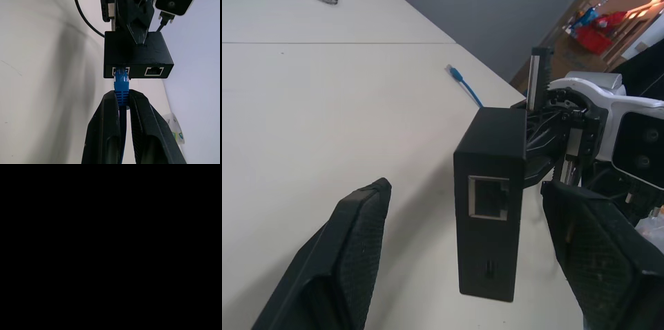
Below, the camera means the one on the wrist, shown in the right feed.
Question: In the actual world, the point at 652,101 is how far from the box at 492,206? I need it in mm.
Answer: 123 mm

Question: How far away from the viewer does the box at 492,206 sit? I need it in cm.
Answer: 8 cm

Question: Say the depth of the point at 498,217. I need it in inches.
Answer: 3 in

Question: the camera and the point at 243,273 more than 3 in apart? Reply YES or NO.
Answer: YES

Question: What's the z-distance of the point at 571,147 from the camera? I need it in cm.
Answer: 17 cm

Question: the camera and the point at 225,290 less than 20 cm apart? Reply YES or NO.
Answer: YES

